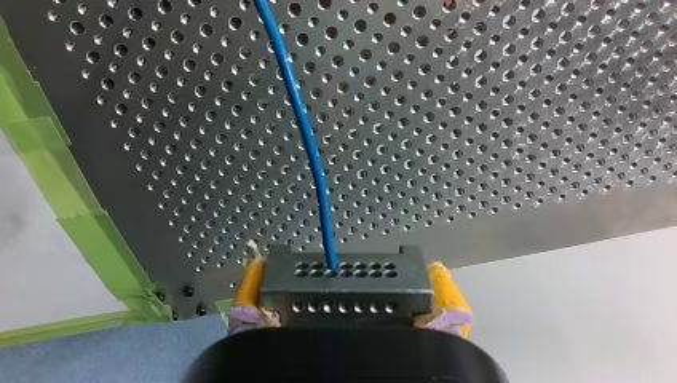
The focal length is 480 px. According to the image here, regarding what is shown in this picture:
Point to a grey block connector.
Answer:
(344, 283)

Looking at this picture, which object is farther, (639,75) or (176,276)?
(176,276)

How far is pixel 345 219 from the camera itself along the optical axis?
43.0 cm

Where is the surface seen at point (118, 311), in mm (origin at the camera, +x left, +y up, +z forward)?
(229, -111, 499)

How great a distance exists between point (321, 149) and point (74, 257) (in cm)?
25.3

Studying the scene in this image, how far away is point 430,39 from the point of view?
1.093ft

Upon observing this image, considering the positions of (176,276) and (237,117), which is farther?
(176,276)

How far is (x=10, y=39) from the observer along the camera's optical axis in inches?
12.34

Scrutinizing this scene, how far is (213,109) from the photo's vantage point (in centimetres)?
35.5

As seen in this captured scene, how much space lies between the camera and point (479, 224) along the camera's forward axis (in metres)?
0.445

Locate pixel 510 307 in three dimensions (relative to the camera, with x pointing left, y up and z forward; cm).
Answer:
(-18.7, -11.3, 53.1)

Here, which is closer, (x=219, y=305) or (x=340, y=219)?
(x=340, y=219)

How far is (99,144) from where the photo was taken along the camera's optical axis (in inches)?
14.46

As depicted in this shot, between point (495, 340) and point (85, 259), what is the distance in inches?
17.71

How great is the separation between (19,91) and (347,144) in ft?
0.773

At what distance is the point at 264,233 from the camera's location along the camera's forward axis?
43.7 centimetres

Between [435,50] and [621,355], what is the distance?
1.645 feet

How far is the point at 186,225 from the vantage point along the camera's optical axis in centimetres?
42.4
